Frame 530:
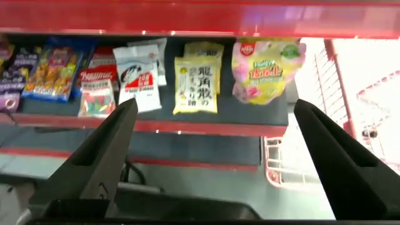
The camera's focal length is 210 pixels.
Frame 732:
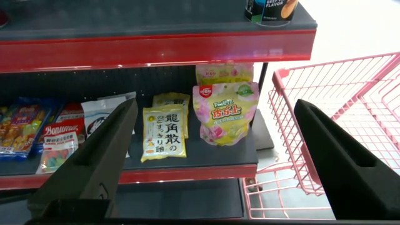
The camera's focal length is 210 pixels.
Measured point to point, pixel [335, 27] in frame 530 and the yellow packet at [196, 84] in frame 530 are 43.2 cm apart.
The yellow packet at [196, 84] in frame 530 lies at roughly 63.1 cm from the camera.
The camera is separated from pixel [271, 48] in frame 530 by 48.2 cm.
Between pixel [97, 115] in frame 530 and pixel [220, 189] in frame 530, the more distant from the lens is pixel [220, 189] in frame 530.
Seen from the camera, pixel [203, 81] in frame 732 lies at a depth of 59.7 cm.
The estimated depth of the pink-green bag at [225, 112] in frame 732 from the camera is 55.3 cm.
